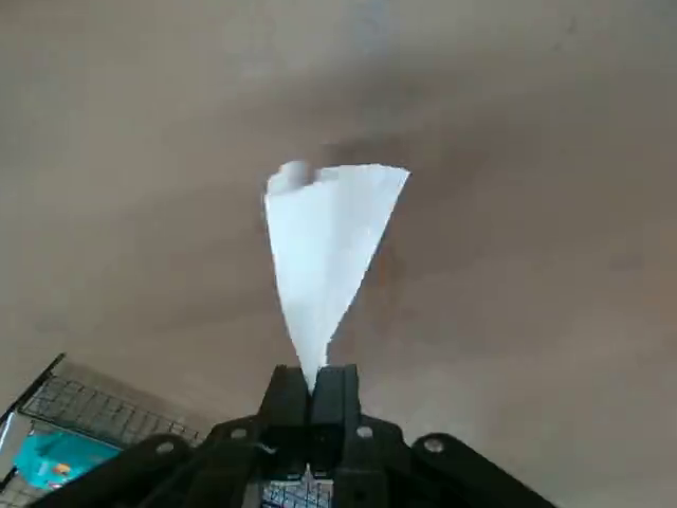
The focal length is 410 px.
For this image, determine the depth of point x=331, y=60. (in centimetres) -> 26.0 centimetres
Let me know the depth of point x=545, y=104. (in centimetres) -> 26.6 centimetres
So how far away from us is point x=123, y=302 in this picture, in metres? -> 0.353 metres
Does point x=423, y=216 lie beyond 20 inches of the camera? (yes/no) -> no
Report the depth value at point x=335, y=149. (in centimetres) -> 28.5 centimetres
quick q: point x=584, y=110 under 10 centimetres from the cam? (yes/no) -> no
